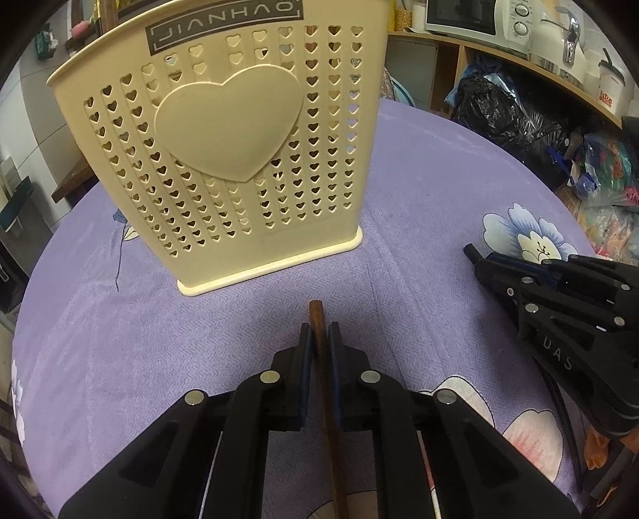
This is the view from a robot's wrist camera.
depth check: point column 451, row 317 vs point column 476, row 147, which is farther
Use a full sentence.
=> Of point column 451, row 317 and point column 476, row 147, the more distant from the viewpoint is point column 476, row 147.
What's the depth to the cream perforated plastic utensil holder located at column 232, row 159? Use a full sentence. It may not be in the frame, in which case answer "null".
=> The cream perforated plastic utensil holder located at column 232, row 159 sits 3.5 inches from the camera.
From the camera, how far is point column 147, row 304? Use a full sentence.
=> From where the picture was taken, point column 147, row 304 is about 5.5 inches away.
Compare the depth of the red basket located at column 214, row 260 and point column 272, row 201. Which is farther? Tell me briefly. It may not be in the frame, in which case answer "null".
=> null
